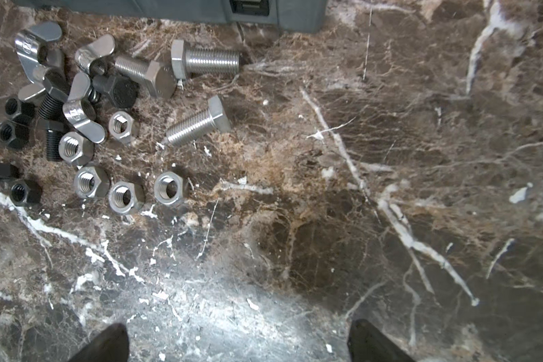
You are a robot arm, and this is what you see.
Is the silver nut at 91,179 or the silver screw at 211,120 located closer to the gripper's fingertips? silver screw
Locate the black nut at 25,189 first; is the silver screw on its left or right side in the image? right
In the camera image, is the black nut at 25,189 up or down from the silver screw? down
